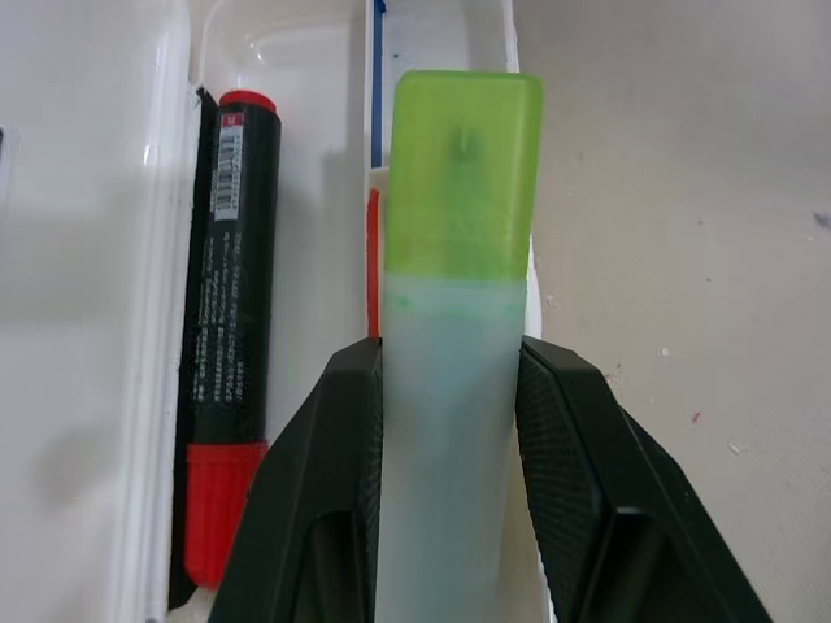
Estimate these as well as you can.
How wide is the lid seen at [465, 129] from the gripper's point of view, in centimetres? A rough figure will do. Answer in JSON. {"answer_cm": 3}
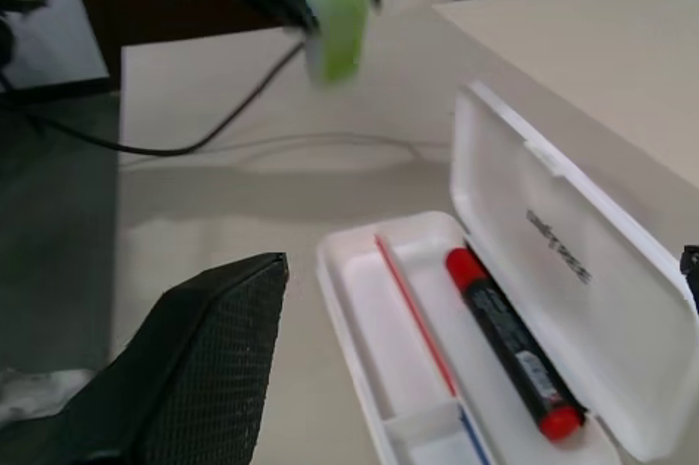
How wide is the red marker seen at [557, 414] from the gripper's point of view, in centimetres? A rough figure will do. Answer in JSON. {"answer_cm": 2}
